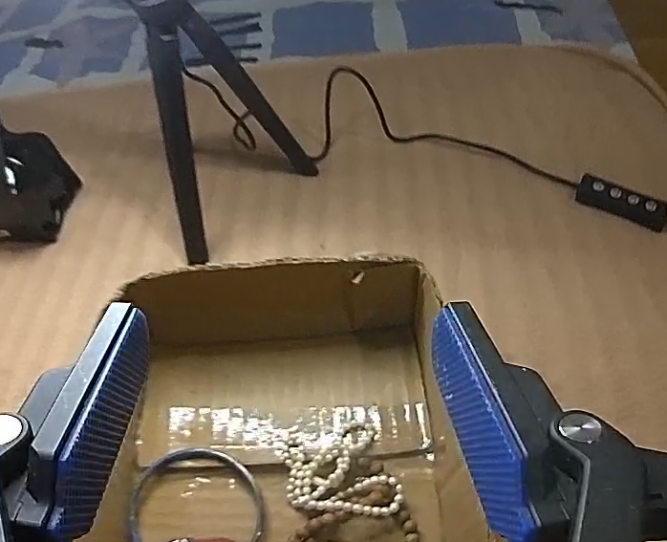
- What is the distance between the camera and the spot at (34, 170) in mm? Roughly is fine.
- about 384 millimeters
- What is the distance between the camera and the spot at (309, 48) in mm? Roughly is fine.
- about 566 millimeters
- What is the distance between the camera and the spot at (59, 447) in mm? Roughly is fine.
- about 77 millimeters
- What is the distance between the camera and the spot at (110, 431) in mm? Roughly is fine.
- about 94 millimeters
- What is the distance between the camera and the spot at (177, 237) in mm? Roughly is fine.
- about 408 millimeters
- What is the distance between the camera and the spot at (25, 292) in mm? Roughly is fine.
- about 382 millimeters
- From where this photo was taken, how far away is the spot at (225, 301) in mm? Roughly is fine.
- about 314 millimeters
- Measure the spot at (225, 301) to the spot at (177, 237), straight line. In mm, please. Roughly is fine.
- about 115 millimeters
